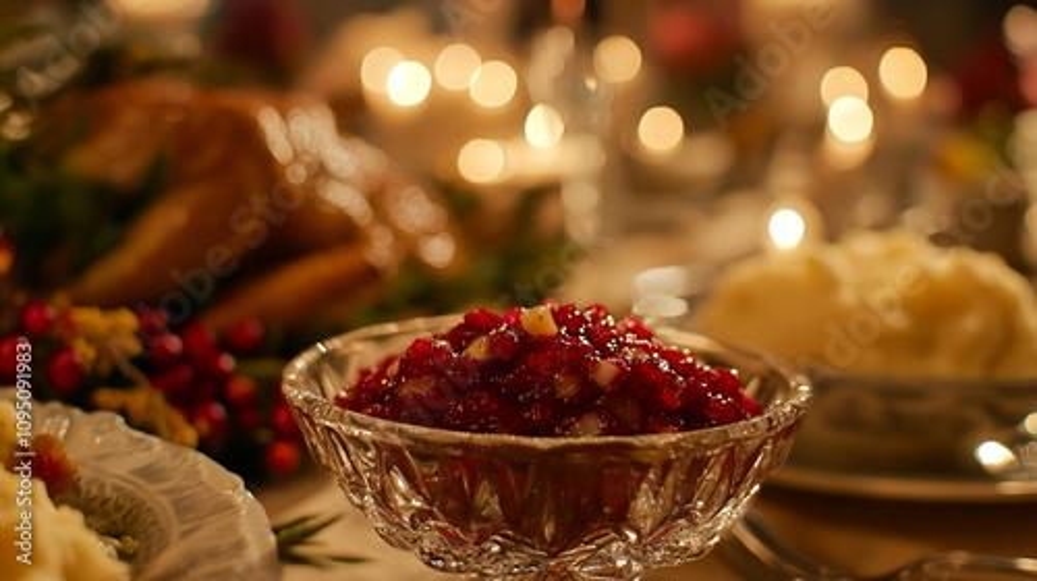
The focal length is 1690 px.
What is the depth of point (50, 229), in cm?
60.4
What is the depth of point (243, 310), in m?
0.620
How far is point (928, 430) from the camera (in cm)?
54.5
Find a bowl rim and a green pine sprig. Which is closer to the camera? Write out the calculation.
Bowl rim: at (554, 443), depth ≈ 40.5 cm
Green pine sprig: at (305, 540), depth ≈ 49.2 cm
Comparison: 40.5 < 49.2
Closer to the camera: bowl rim
